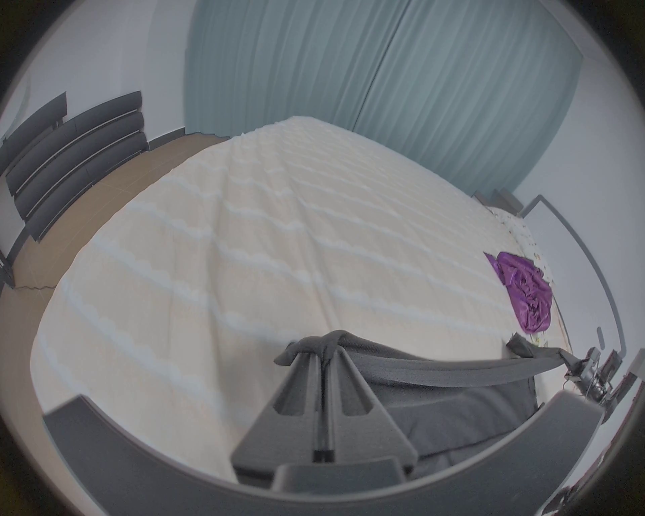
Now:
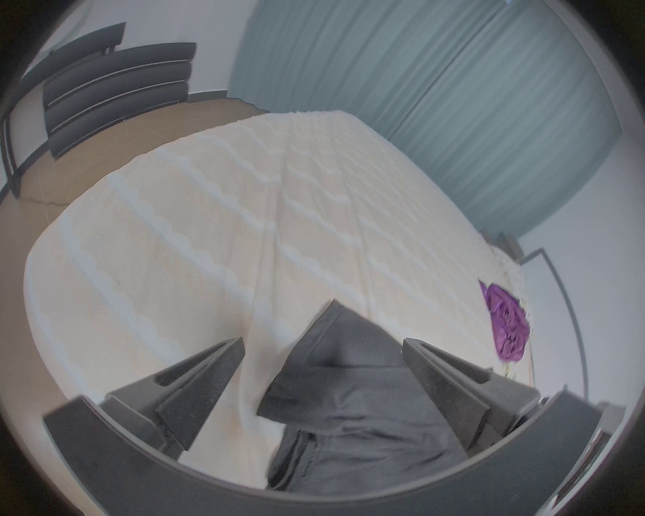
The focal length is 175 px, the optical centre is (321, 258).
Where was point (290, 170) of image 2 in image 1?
[228, 211]
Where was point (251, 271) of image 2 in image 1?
[193, 358]
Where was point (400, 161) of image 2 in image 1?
[369, 150]
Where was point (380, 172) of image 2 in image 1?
[344, 171]
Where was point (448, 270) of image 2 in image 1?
[447, 260]
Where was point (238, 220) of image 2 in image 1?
[172, 299]
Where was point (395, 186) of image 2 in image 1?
[366, 181]
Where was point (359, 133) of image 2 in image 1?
[318, 134]
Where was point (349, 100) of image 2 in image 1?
[304, 102]
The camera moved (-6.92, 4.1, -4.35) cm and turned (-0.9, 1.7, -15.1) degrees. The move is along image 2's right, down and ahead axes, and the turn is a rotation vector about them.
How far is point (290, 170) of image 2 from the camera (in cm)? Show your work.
In image 1: (228, 211)
Lens distortion: too large to triangulate
Depth ≈ 27.5 cm
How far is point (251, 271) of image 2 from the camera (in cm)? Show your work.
In image 1: (193, 358)
Lens distortion: too large to triangulate
Depth ≈ 16.1 cm
